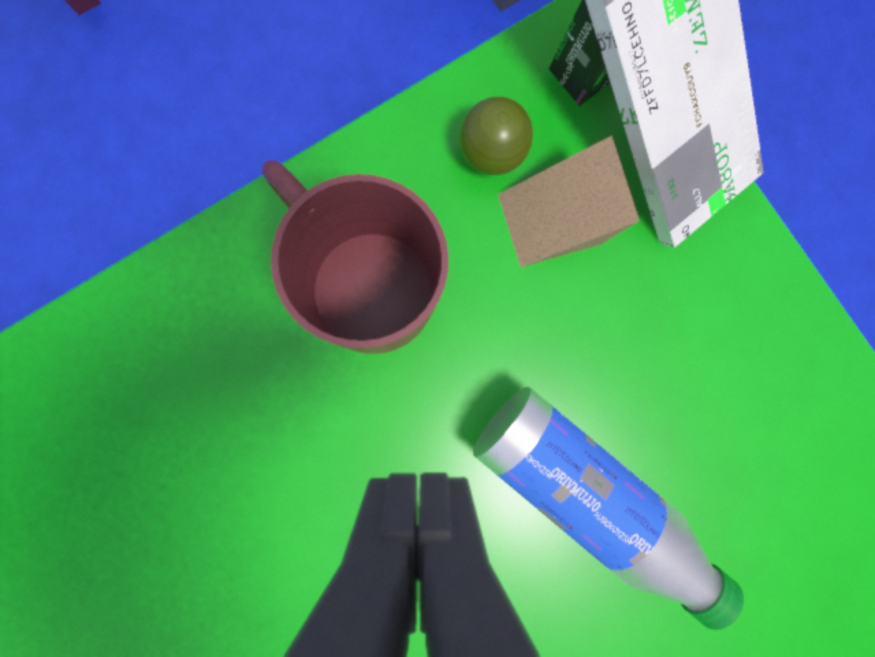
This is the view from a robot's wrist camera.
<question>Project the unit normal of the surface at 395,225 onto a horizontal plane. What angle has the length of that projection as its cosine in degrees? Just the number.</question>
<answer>0</answer>
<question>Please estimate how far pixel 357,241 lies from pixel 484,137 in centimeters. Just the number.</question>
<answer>9.4</answer>
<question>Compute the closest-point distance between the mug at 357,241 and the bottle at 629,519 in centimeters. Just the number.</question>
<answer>6.6</answer>
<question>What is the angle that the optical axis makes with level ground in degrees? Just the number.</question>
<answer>84</answer>
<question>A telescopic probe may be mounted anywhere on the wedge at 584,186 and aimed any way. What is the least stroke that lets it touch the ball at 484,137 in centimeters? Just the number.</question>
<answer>0.9</answer>
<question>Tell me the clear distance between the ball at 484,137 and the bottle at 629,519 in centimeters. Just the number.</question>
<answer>12.4</answer>
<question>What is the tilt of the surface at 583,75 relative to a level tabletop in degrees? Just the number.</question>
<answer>90</answer>
